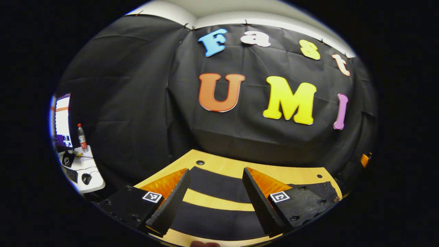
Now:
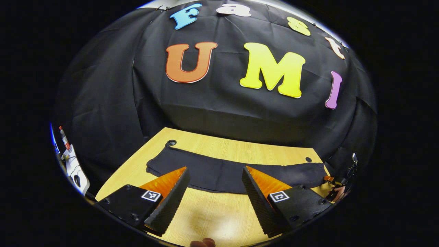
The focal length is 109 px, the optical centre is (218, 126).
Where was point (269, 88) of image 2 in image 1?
[287, 118]
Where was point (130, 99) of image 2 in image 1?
[161, 119]
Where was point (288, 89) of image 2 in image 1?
[302, 117]
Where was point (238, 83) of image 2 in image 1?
[261, 114]
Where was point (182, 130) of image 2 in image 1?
[209, 153]
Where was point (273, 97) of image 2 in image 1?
[290, 125]
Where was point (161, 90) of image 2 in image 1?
[194, 115]
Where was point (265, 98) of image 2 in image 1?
[283, 126]
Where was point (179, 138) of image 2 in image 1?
[207, 159]
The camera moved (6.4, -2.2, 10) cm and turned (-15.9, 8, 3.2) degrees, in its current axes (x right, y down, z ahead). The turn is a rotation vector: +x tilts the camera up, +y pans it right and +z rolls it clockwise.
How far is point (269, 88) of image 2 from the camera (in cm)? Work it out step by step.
In image 1: (287, 118)
Lens distortion: too large to triangulate
Estimated depth ≈ 48.3 cm
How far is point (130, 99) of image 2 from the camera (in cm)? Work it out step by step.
In image 1: (161, 119)
Lens distortion: too large to triangulate
Estimated depth ≈ 56.5 cm
